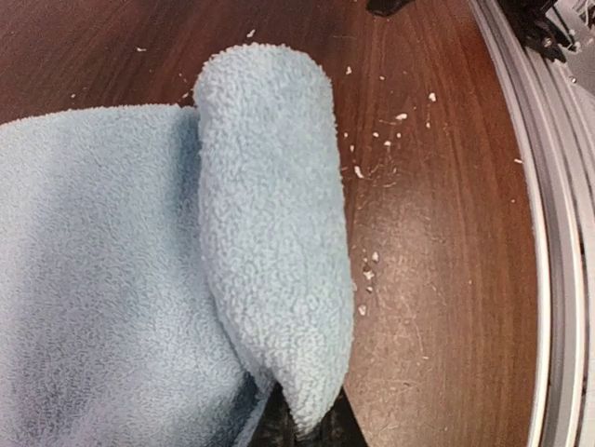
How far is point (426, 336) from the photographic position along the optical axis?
123 millimetres

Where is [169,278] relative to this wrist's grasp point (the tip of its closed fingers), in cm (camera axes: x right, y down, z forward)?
(-4.8, -3.7, 0.7)

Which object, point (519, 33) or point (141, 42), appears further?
point (519, 33)

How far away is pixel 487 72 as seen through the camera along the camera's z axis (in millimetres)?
189

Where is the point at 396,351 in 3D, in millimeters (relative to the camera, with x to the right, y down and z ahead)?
(38, 49, 119)

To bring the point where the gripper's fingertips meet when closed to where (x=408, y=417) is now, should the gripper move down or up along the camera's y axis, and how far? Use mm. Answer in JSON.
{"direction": "down", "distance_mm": 24}

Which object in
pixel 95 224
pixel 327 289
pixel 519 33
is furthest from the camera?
pixel 519 33

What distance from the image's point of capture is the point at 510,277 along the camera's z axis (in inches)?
5.44

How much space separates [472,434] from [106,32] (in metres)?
0.316

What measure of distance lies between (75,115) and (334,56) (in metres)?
0.144

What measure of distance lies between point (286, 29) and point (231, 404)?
20.0cm

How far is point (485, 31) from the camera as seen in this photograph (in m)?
0.214

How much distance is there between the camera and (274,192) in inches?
3.14

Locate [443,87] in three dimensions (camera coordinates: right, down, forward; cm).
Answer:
(8.9, -9.3, 17.2)

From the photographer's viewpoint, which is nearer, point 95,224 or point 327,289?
point 327,289

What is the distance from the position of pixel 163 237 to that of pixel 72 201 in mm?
46

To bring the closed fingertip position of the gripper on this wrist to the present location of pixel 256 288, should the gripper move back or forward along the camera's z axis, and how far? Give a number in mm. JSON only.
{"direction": "back", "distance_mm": 18}

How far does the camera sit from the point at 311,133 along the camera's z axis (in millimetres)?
89

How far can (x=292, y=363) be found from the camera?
7.2 cm

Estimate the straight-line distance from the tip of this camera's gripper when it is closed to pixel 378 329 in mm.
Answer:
43

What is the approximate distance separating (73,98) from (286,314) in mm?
170

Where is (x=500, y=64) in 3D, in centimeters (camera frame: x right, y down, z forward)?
(16.1, -13.9, 19.8)

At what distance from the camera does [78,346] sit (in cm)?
8.7

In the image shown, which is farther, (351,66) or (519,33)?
(519,33)

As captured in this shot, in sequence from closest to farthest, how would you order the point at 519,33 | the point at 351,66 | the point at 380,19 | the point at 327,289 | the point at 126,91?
the point at 327,289 < the point at 126,91 < the point at 351,66 < the point at 380,19 < the point at 519,33

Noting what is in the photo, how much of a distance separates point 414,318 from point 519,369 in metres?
0.071

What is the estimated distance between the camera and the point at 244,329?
75 millimetres
